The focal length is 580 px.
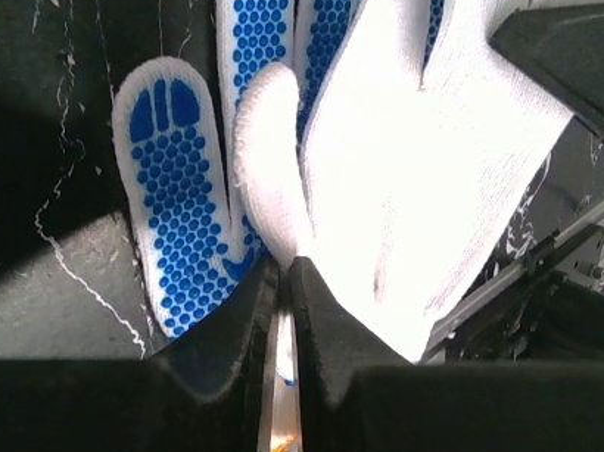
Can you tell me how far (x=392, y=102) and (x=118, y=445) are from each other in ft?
0.541

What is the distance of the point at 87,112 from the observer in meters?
0.142

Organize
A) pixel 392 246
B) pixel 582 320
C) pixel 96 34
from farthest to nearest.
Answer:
pixel 582 320 → pixel 392 246 → pixel 96 34

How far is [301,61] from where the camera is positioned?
7.03 inches

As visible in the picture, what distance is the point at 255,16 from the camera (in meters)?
0.164

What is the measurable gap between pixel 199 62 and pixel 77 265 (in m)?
0.065

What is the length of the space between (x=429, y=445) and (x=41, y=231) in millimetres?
134

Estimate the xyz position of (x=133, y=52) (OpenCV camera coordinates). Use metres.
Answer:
(-0.044, -0.045, 0.146)

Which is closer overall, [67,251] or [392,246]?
[67,251]

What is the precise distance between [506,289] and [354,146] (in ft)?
0.759

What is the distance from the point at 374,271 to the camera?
19.6 cm

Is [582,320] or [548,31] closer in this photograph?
[548,31]

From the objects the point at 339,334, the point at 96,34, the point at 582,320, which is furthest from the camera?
the point at 582,320

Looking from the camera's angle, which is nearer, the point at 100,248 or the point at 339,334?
the point at 339,334

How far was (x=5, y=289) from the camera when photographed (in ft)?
0.467

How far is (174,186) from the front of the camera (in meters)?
0.165

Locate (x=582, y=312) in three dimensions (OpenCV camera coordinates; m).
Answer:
(0.174, 0.054, 0.364)

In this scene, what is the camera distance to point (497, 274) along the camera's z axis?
35.5 cm

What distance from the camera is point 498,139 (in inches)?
7.59

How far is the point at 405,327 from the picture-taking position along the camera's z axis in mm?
204

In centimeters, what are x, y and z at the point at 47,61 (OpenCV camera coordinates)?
(-6.0, -3.9, 13.1)

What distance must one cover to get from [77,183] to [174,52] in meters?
0.044

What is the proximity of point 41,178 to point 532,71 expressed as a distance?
144 millimetres
